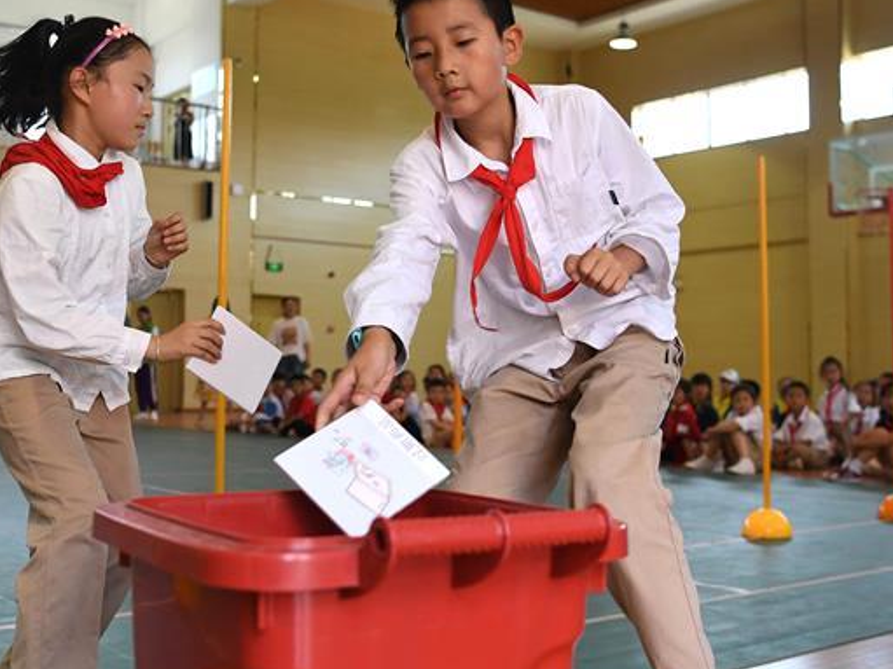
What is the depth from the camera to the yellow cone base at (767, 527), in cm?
473.4
